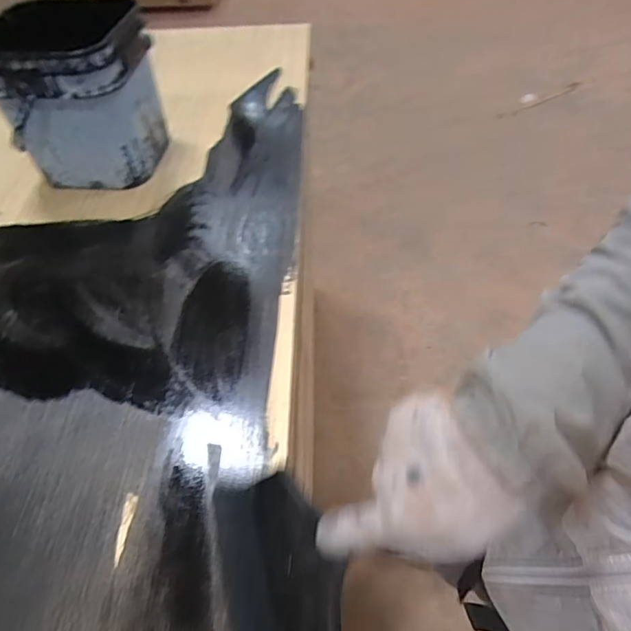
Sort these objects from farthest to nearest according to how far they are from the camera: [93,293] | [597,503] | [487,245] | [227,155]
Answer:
[487,245] → [227,155] → [93,293] → [597,503]

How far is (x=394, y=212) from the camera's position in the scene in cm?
220.1

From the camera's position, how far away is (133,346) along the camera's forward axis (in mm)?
553

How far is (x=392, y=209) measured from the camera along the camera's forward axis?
7.246 ft

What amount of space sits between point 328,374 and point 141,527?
3.824 ft

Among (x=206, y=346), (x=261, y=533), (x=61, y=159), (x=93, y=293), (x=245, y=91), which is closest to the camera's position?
(x=261, y=533)

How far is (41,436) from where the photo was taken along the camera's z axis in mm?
485

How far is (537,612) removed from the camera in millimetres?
366

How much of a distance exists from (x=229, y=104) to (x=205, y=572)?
0.811m

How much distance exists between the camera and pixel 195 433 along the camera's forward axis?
47.3 centimetres

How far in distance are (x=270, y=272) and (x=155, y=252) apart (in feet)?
0.523

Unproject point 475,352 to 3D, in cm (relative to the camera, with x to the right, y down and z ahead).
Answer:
(55.1, 13.1, 161.1)

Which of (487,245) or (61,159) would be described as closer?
(61,159)

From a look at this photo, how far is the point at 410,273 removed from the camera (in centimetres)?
189.7

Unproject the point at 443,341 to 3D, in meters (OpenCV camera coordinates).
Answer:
(0.453, 0.093, 1.656)

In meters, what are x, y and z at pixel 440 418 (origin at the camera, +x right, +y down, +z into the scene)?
(0.084, 0.070, 0.313)

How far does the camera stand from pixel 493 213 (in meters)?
2.144

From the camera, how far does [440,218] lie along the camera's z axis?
2171 mm

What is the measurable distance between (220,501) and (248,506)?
1.11 inches

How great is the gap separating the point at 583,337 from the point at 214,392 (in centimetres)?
35.2

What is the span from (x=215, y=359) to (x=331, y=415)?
1.014 m

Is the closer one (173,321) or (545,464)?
(545,464)

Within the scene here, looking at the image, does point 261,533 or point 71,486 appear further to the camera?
point 71,486
